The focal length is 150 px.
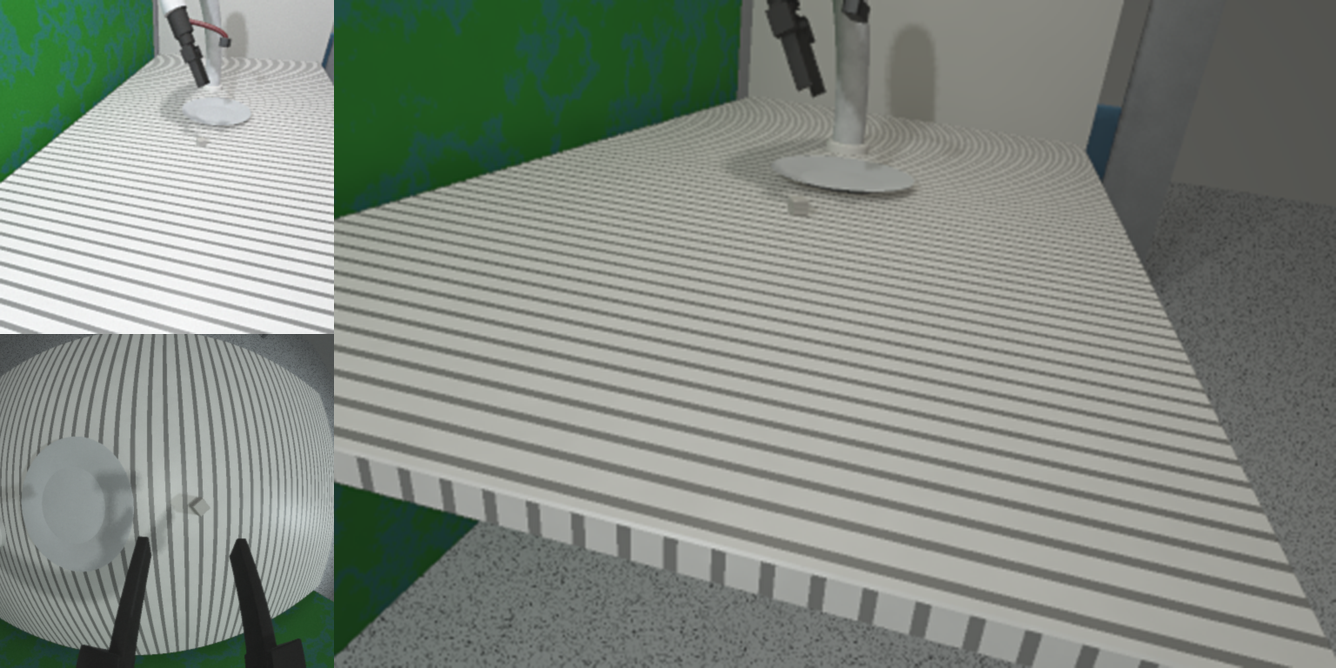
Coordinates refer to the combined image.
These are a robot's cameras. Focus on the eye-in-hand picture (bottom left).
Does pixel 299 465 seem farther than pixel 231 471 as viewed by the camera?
Yes

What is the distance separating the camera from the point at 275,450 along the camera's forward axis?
0.952ft

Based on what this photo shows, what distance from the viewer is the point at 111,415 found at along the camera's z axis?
24.2 centimetres

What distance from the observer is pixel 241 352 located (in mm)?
260

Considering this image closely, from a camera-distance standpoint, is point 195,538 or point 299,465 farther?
point 299,465

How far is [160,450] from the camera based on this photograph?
25.9cm

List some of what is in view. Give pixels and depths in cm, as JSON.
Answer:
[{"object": "block", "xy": [199, 506], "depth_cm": 25.1}, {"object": "plate", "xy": [78, 503], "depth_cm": 24.4}]

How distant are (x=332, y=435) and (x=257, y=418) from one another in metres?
2.594

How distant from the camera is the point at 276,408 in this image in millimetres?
284

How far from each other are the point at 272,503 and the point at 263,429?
18.0cm

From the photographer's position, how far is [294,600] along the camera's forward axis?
360mm

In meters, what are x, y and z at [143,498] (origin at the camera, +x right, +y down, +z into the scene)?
(-0.040, -0.005, 0.262)

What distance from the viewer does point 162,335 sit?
23.2 centimetres

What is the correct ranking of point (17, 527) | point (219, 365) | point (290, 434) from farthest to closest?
point (290, 434) > point (219, 365) > point (17, 527)

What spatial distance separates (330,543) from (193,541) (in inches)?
26.95

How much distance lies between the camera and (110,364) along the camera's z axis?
0.228 metres

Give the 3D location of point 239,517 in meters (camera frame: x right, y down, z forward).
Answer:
(0.150, 0.035, 0.288)

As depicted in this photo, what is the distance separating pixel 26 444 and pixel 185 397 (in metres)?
0.361
